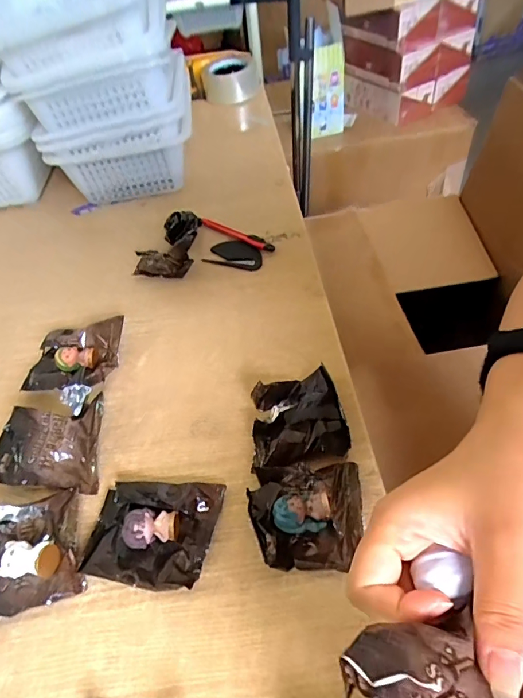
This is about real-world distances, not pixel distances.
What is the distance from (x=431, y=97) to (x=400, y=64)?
15.3 cm

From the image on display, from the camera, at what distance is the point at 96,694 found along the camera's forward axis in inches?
10.71

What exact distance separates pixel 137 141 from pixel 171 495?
1.490 ft

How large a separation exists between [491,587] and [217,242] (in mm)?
478

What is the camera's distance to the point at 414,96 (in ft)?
3.752

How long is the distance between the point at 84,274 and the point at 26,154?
19.8cm

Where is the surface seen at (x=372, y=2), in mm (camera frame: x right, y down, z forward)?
(275, -858, 1090)

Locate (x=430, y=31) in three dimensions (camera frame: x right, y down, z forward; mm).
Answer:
(378, -709, 983)

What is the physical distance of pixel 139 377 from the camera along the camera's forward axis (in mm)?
431

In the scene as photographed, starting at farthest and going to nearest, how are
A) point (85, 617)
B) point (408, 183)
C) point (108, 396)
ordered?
point (408, 183) > point (108, 396) > point (85, 617)

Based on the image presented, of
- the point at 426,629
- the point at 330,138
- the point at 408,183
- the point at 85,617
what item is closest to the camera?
the point at 426,629

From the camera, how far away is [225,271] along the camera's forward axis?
523mm

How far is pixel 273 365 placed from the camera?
0.425 m

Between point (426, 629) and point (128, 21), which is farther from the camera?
point (128, 21)

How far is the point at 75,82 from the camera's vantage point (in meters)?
0.519

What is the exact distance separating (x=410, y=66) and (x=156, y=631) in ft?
4.061

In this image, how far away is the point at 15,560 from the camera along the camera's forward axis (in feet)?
0.997

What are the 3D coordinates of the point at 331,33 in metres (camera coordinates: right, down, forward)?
(0.203, -0.918, 1.281)

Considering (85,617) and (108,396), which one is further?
(108,396)

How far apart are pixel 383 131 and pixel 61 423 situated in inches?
41.36

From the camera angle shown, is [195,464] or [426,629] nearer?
[426,629]

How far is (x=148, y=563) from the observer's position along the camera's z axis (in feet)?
1.034

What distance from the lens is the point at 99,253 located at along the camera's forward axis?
582 millimetres
